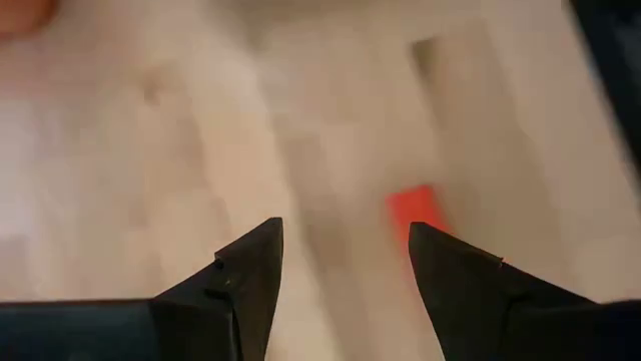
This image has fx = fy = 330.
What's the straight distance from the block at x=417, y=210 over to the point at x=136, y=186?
0.178 m
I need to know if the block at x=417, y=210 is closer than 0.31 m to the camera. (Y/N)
Y
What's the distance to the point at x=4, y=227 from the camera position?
0.220 m
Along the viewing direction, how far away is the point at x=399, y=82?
0.194 m
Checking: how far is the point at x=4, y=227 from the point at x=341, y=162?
0.235 m
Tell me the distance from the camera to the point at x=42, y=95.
0.223 m
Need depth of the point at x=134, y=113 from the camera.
0.214 m
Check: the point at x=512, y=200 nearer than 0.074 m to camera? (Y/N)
N
